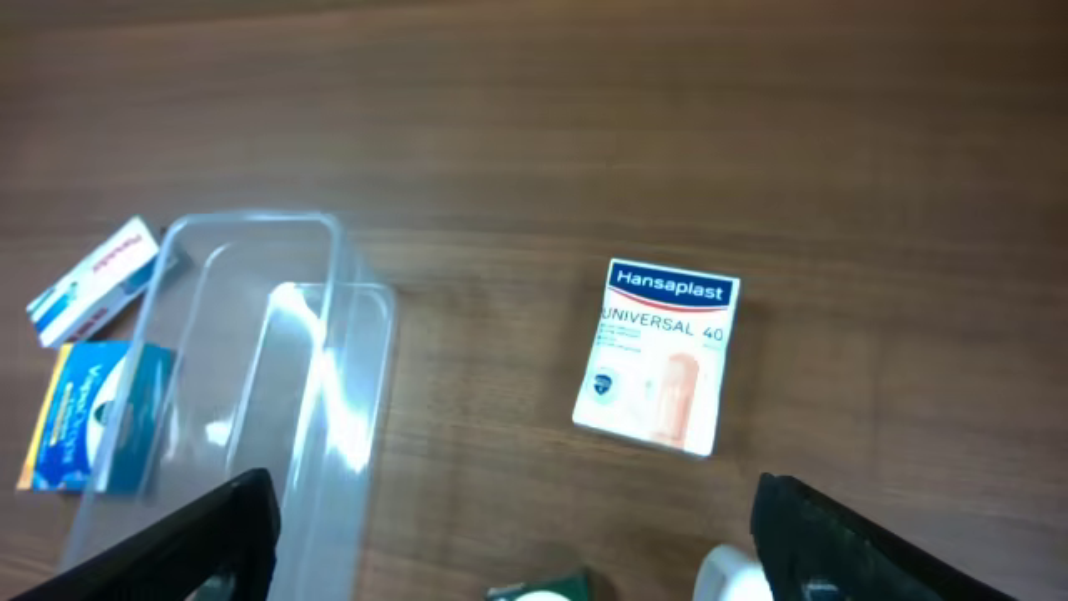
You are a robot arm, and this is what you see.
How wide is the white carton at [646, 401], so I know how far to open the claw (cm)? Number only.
7.5
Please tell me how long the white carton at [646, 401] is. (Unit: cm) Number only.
10.6
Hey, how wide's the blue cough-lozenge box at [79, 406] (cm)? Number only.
8.4
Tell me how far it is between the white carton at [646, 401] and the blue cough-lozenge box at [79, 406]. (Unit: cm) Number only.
41.3
